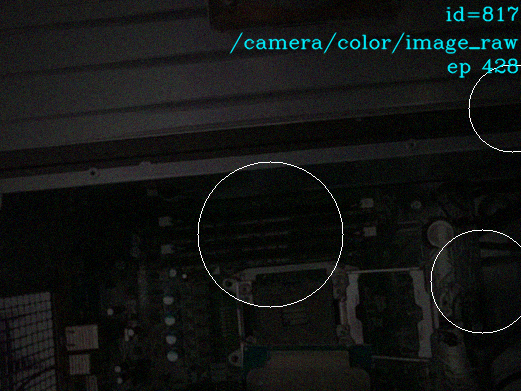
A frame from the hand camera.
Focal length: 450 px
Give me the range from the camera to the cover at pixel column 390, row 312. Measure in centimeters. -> 32.3 centimetres
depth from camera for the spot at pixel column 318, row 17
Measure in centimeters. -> 37.0 centimetres
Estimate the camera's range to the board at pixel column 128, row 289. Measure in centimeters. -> 33.7 centimetres
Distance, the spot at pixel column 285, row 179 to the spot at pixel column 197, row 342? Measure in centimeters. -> 13.7 centimetres
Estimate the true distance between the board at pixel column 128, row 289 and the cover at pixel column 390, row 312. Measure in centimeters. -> 19.8 centimetres
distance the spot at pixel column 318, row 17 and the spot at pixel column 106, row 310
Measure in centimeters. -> 28.5 centimetres
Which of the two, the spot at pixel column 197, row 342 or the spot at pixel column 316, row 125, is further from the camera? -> The spot at pixel column 197, row 342
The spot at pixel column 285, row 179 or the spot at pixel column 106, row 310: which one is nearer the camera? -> The spot at pixel column 285, row 179
